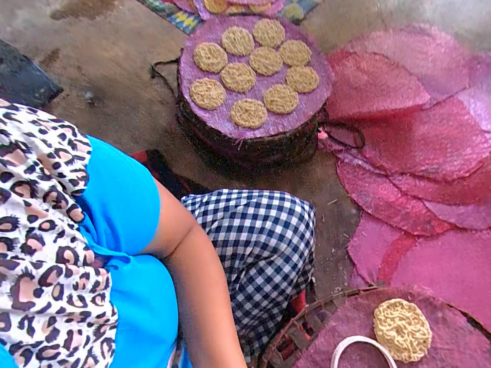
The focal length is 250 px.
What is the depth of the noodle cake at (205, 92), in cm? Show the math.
Edge pixels: (189, 93), (226, 93)
Real size ≈ 8.1 cm
Size in pixels = 226 − 189 = 37 px
Depth = focal length × real size / size in pixels = 250 × 8.1 / 37 = 54.7 cm
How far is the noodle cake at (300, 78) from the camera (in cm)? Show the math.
Edge pixels: (285, 79), (319, 79)
Real size ≈ 7.8 cm
Size in pixels = 319 − 285 = 34 px
Depth = focal length × real size / size in pixels = 250 × 7.8 / 34 = 57.4 cm
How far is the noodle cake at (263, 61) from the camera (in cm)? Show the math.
Edge pixels: (248, 61), (282, 61)
Real size ≈ 8.1 cm
Size in pixels = 282 − 248 = 34 px
Depth = focal length × real size / size in pixels = 250 × 8.1 / 34 = 59.6 cm
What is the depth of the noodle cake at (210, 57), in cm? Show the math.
Edge pixels: (193, 57), (227, 57)
Real size ≈ 7.9 cm
Size in pixels = 227 − 193 = 34 px
Depth = focal length × real size / size in pixels = 250 × 7.9 / 34 = 58.1 cm
